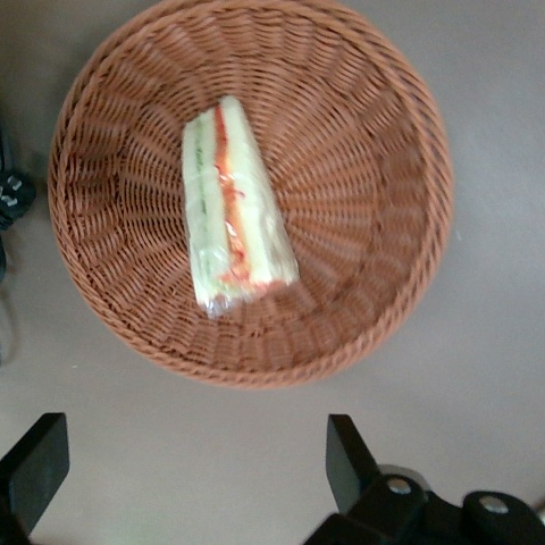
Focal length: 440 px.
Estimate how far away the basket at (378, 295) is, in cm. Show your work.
Physical span ≈ 29.1 cm
Edges: (49, 193), (451, 193)
Span in pixels = 451 − 49 = 402 px
Depth = focal length × physical span / span in pixels = 440 × 29.1 / 402 = 31.9 cm
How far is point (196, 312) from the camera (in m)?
0.403
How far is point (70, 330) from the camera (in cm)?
44.5
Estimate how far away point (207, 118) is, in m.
0.322
